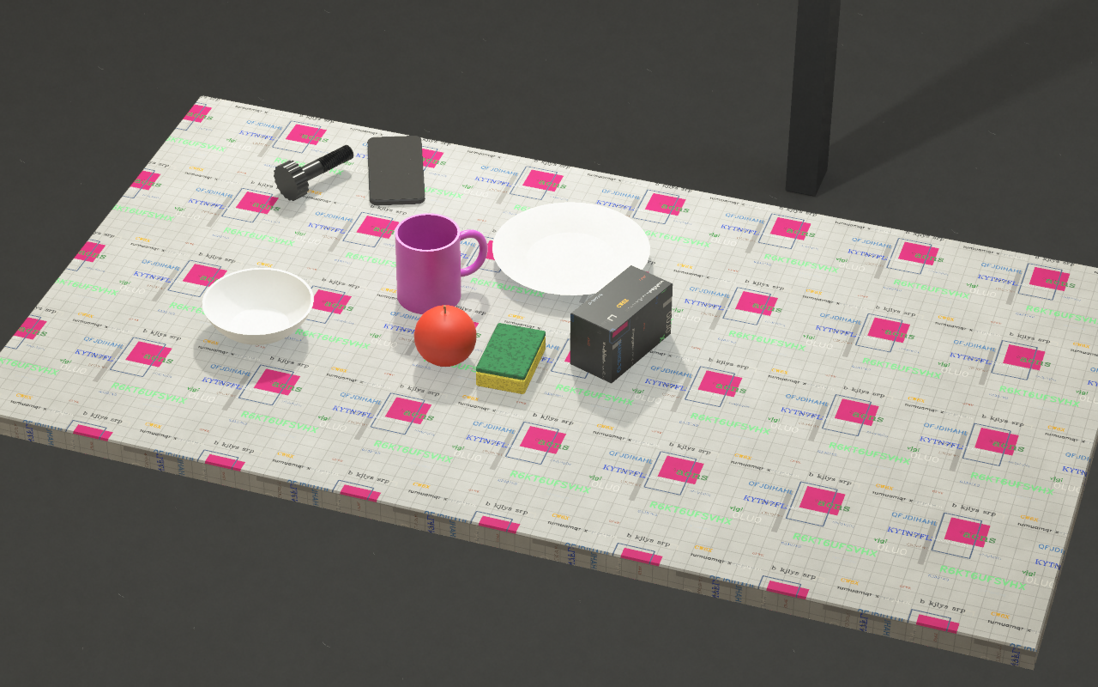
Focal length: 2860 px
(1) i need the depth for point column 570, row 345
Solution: 10.8 ft
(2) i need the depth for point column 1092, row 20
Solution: 18.5 ft
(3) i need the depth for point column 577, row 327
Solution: 10.7 ft
